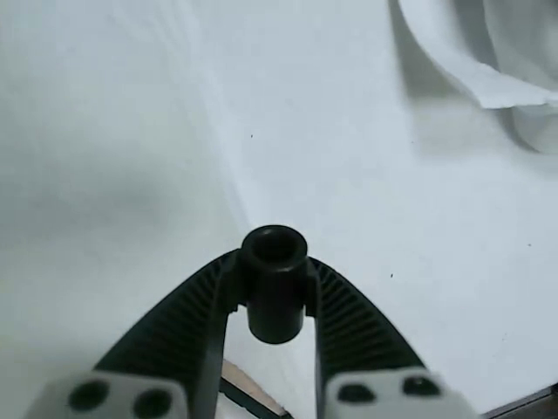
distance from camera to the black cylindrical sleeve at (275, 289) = 0.120 meters.
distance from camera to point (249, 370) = 0.229 meters.
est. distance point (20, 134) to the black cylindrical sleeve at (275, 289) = 0.161 meters.
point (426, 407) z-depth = 0.071 meters.
